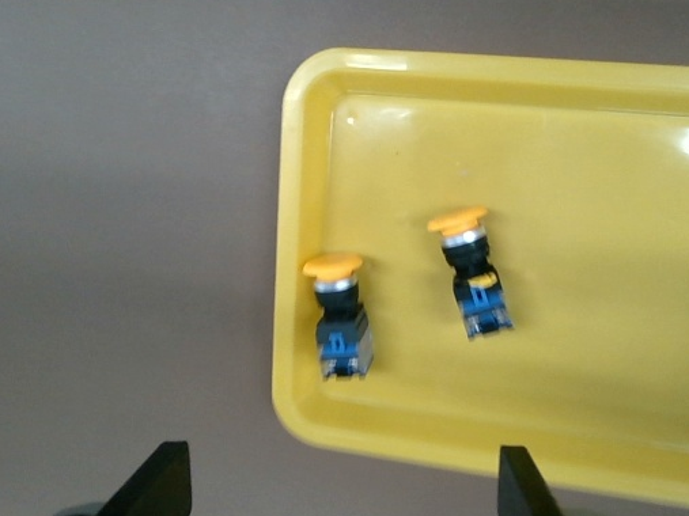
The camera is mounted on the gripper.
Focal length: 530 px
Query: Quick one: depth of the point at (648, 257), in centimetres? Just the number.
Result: 32.2
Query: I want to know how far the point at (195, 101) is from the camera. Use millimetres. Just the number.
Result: 380
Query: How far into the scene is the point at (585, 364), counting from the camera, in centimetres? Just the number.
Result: 34.5
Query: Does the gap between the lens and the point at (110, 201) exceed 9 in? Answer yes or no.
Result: yes
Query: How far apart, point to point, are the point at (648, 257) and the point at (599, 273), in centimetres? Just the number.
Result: 3.2
